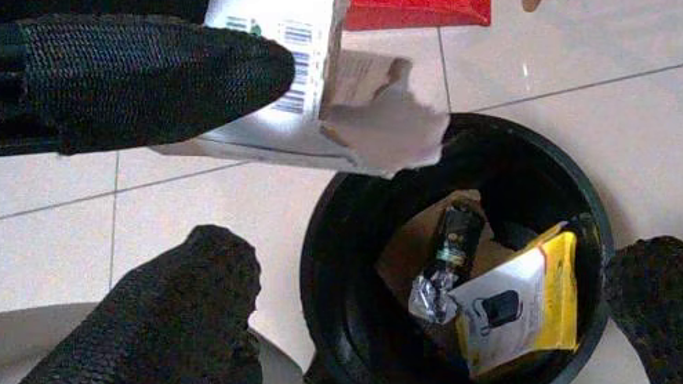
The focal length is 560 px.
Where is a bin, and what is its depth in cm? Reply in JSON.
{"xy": [369, 359], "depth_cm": 54.8}
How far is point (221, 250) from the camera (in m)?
0.091
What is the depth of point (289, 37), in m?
0.171
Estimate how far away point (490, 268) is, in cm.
62.5
